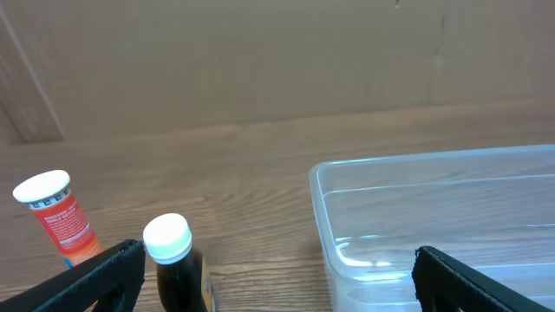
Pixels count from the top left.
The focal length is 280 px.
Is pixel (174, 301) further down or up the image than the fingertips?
down

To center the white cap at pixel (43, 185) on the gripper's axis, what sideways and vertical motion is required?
17.1 cm left and 3.7 cm down

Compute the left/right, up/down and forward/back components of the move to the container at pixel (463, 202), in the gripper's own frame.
19.8 cm right, 10.2 cm down and 17.5 cm forward

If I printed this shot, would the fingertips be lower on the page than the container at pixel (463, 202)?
yes

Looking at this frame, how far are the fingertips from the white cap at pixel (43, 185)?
20.3 cm

